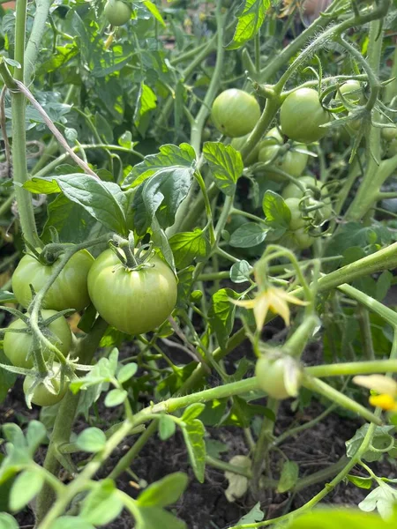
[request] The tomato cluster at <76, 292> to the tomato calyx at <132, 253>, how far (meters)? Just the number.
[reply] 0.08
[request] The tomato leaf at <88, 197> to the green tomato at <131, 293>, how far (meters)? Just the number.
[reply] 0.08
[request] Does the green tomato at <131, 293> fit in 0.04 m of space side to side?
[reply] nope
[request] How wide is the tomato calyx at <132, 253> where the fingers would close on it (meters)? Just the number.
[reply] 0.04
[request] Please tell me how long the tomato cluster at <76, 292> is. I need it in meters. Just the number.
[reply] 0.14
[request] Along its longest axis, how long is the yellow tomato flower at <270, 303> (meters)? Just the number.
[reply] 0.04
